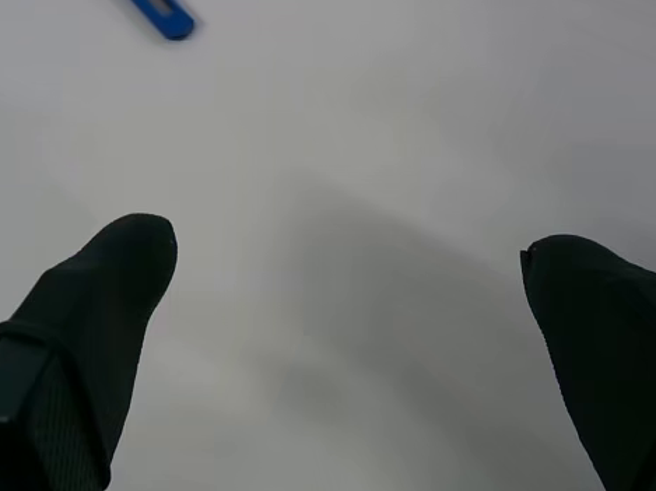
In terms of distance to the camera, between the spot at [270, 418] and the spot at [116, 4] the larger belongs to the spot at [116, 4].
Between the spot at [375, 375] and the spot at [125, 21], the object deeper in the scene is the spot at [125, 21].
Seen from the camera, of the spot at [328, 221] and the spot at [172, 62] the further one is the spot at [172, 62].
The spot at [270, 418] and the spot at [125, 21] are 7 inches apart.
